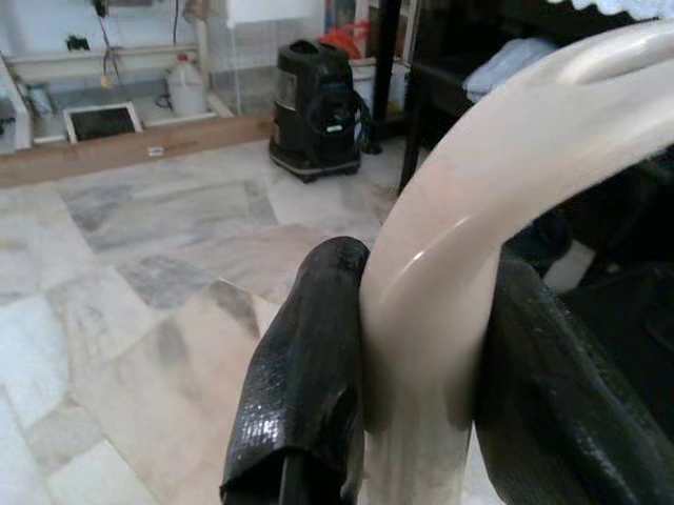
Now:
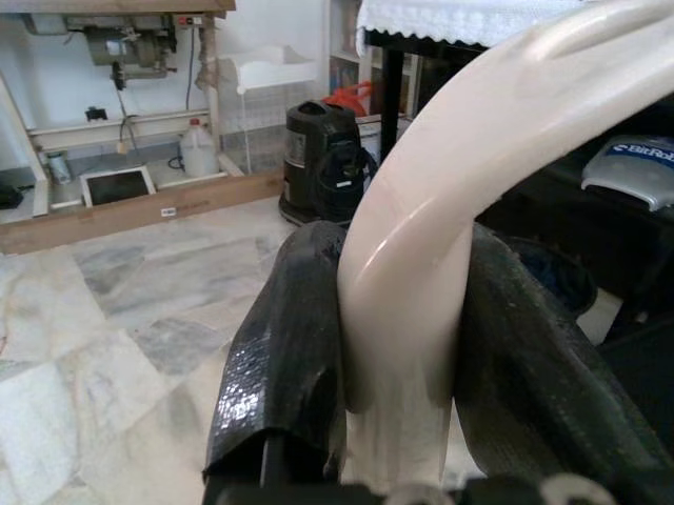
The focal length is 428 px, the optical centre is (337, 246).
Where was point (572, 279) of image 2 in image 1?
[550, 229]
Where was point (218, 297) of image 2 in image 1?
[206, 237]
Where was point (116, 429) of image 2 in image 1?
[107, 357]
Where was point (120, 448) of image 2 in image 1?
[111, 374]
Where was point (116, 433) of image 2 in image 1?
[107, 361]
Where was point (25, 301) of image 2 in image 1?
[12, 235]
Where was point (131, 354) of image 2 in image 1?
[119, 288]
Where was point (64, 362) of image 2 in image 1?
[54, 294]
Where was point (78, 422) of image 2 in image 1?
[70, 350]
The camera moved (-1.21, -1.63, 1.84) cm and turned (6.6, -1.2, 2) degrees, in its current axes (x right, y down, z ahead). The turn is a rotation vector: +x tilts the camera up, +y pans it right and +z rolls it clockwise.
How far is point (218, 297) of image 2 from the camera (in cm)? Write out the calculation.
Same point in image 1: (206, 237)
Lens distortion: small
With the camera's turn undone = (206, 237) rotated by (-6.6, 1.2, -2) degrees = (216, 291)
Shift in y = 291 − 297 = -6 px, too small to triangulate
Estimated depth ≈ 124.0 cm
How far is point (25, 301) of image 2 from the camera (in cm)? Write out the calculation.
Same point in image 1: (12, 235)
Lens distortion: small
With the camera's turn undone = (12, 235) rotated by (-6.6, 1.2, -2) degrees = (25, 295)
Shift in y = 295 − 301 = -6 px, too small to triangulate
Estimated depth ≈ 121.7 cm
